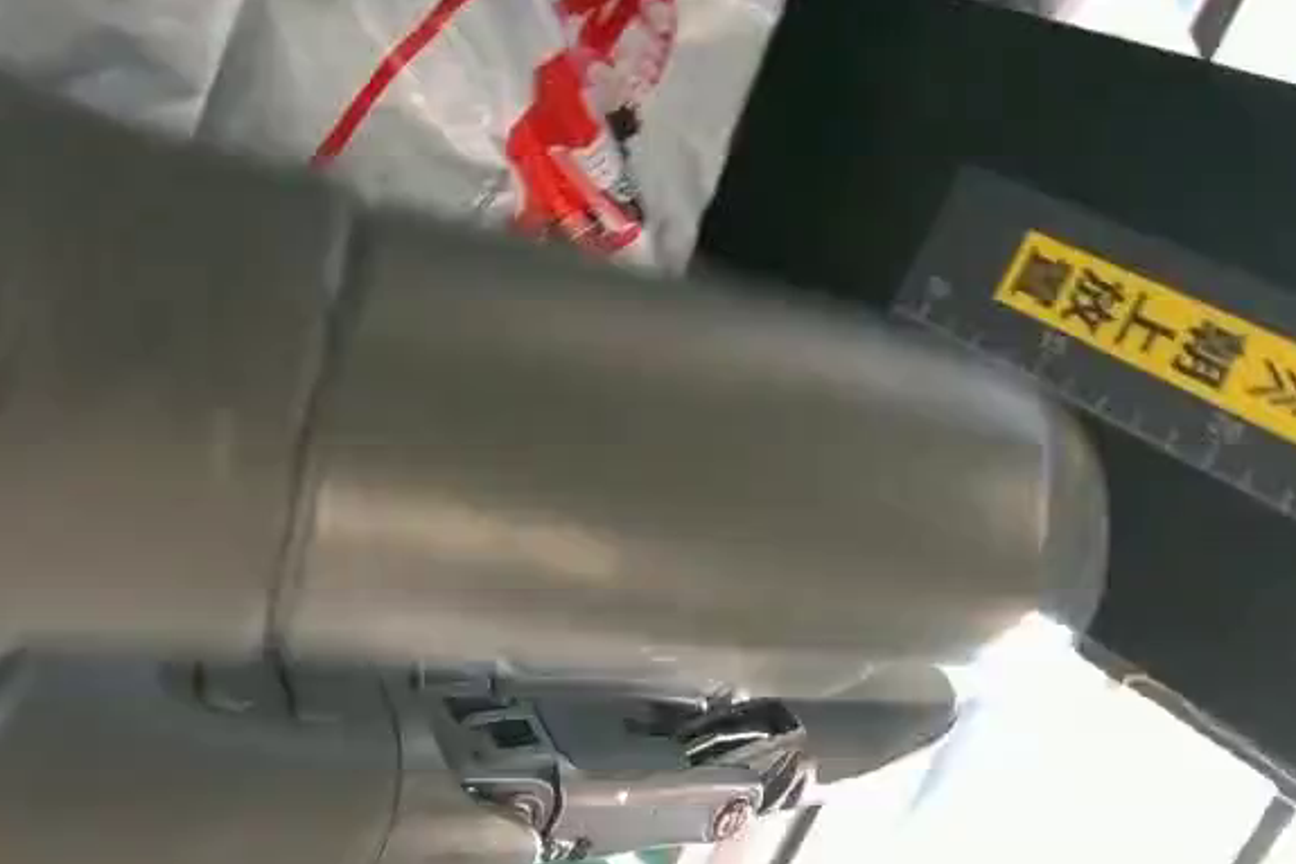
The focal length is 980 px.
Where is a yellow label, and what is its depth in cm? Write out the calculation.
Pixel: (1172, 337)
Endpoints: (1165, 380), (1201, 302)
Span in the image = √((1201 - 1165)² + (380 - 302)²) = 86 px
True span ≈ 2.1 cm
Depth = focal length · true span / span in the image = 980 · 2.1 / 86 = 23.9 cm
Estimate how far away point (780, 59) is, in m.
0.347
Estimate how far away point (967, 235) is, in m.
0.287
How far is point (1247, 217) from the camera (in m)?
0.240
